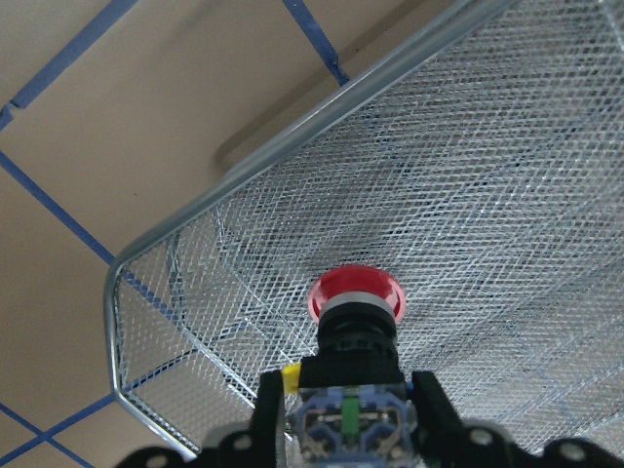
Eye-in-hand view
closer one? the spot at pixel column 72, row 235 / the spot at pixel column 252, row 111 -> the spot at pixel column 252, row 111
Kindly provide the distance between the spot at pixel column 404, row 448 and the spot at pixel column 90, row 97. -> 11.7 in
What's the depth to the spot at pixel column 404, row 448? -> 5.2 in
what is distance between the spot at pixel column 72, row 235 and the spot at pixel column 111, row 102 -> 4.7 in
